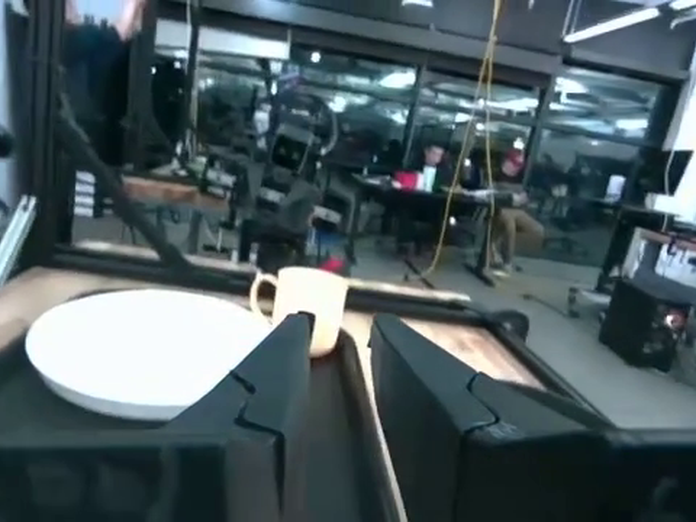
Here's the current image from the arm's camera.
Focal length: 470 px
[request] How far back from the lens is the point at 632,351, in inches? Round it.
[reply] approx. 132 inches
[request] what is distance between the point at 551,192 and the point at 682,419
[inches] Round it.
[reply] approx. 107 inches
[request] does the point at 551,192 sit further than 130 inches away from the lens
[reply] yes
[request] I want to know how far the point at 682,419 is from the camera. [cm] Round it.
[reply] approx. 261 centimeters
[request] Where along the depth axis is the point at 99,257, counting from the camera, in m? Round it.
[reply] approx. 0.72 meters
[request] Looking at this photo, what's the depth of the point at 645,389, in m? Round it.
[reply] approx. 2.91 meters
